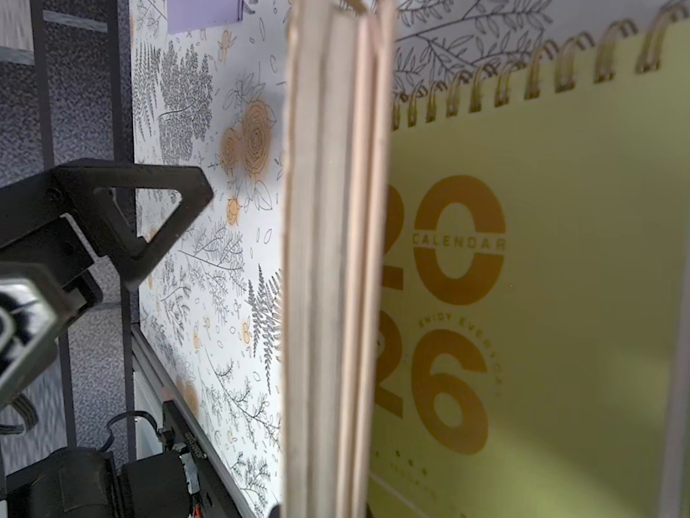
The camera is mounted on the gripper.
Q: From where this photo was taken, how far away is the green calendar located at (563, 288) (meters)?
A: 0.117 m
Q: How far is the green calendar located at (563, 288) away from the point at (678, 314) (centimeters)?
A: 2.4 cm
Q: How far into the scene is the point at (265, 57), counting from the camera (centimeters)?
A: 25.2 cm
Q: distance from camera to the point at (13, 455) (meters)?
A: 0.588 m
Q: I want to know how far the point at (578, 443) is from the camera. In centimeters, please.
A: 11.6 cm
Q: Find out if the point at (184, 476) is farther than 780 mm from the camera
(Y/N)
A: N
